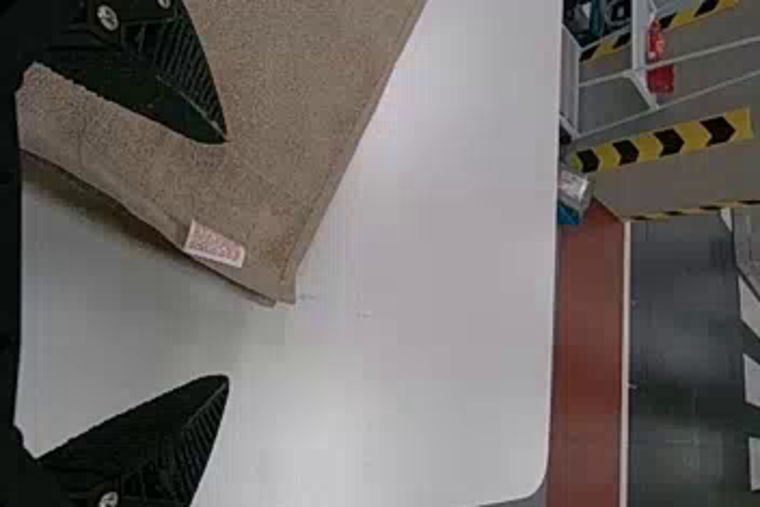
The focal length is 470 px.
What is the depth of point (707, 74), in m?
2.037
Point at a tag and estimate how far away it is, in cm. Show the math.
Position in the image: (216, 244)
Opposite edges: (187, 235), (241, 262)
Apparent span = √((241 − 187)² + (262 − 235)²) = 60 px
True span ≈ 2.7 cm
Distance = focal length × true span / apparent span = 470 × 2.7 / 60 = 21.1 cm
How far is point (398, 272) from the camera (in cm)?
35.6
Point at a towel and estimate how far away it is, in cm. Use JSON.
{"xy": [283, 96], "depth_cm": 28.9}
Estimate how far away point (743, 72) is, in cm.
194.1
